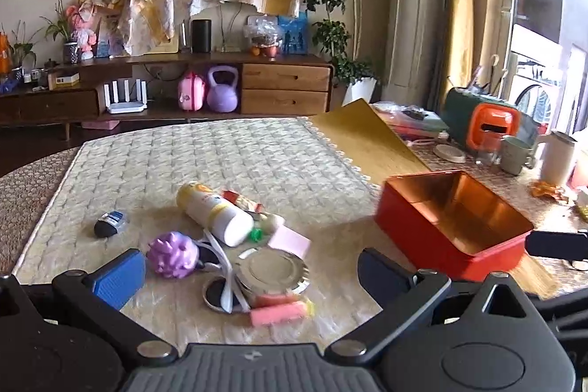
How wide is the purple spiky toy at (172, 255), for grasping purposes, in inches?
Something like 2.0 inches.
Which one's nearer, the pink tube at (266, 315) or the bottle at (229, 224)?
Should be the pink tube.
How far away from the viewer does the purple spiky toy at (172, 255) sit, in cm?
Maybe 31.9 centimetres.
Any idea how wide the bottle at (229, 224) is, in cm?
Maybe 4.4 centimetres.
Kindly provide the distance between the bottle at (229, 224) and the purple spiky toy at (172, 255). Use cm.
Close to 8.2 centimetres.
